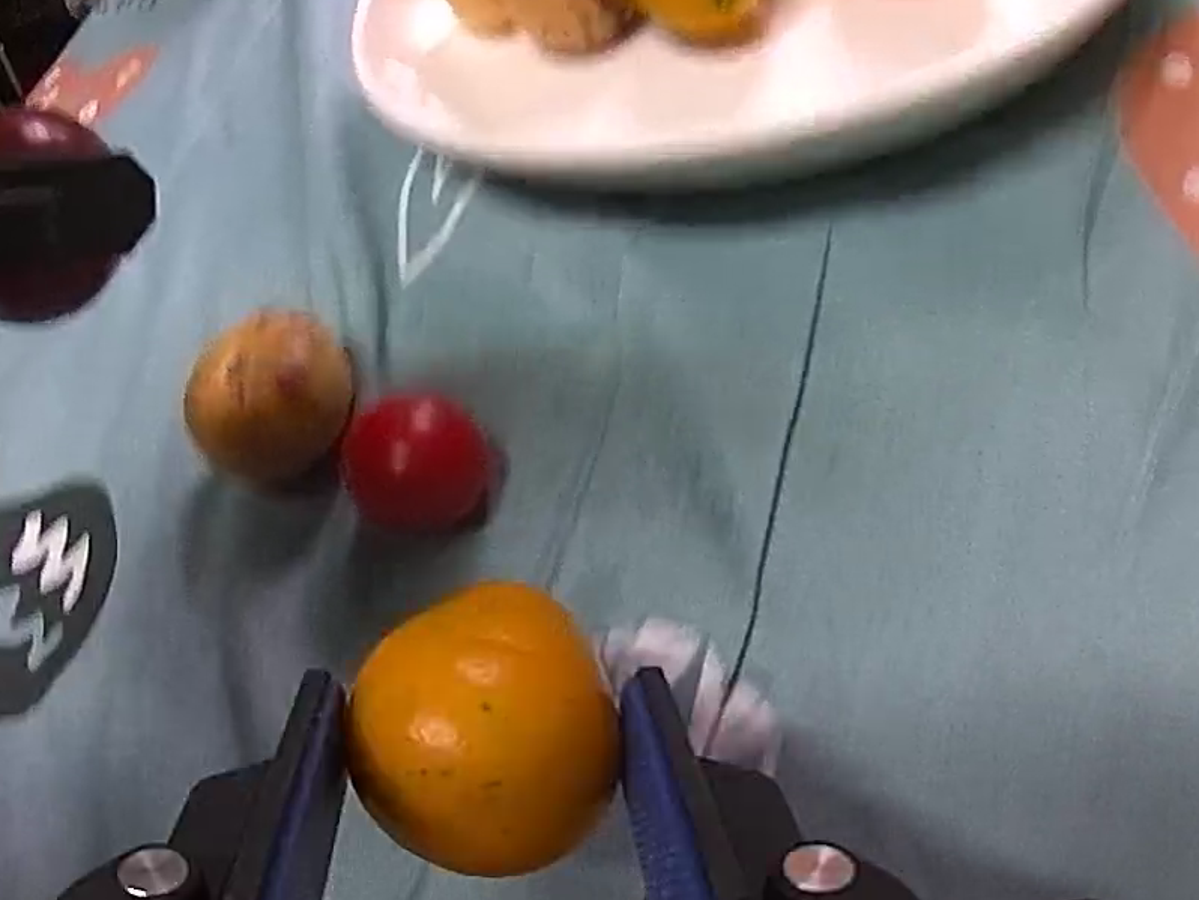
<question>Is the small red fruit at 418,459 more than 78 mm wide from edge to edge? (Y/N)</question>
<answer>N.</answer>
<question>Does the small red fruit at 418,459 need moving right or left to be centred horizontally in the frame?</question>
<answer>Right.</answer>
